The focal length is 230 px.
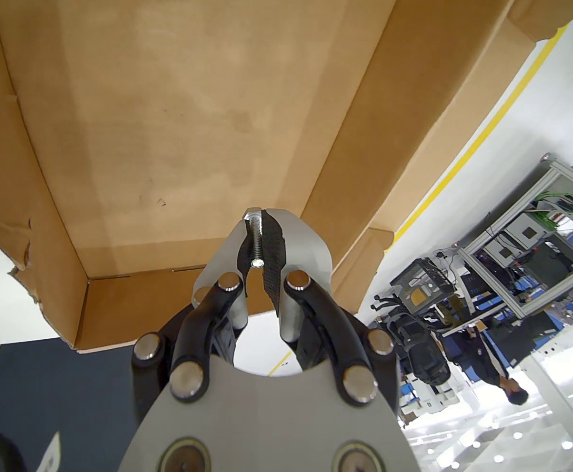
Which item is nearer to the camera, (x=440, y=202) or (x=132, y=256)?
(x=132, y=256)

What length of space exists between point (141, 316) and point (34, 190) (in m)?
0.123

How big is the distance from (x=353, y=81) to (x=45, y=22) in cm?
17.1

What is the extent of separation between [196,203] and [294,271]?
127 mm

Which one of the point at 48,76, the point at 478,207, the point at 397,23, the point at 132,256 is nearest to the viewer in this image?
the point at 48,76

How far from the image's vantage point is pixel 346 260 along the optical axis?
325 millimetres

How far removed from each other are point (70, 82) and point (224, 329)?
0.456 ft

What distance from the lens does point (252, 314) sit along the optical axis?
0.744ft

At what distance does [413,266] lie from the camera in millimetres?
2639

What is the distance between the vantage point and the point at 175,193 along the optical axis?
169mm

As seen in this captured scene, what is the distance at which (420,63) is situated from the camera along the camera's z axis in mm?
125

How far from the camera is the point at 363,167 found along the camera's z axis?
0.172 m

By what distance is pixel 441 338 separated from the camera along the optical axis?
260.2cm

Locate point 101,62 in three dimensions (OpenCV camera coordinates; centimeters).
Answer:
(-9.1, -8.5, 9.9)

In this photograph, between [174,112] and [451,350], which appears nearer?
[174,112]

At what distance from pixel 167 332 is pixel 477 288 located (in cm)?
325.6

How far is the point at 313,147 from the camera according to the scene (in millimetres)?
185

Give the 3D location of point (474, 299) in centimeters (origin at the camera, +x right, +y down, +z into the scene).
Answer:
(198.1, 68.0, 243.1)

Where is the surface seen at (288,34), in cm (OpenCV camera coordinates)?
(0.1, -11.5, 12.2)

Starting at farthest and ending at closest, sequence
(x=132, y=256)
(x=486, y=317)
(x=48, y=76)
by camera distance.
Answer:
(x=486, y=317), (x=132, y=256), (x=48, y=76)

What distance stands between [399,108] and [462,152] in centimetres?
167.5

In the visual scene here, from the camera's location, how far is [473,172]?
5.289ft

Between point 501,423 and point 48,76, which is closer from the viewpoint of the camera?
point 48,76
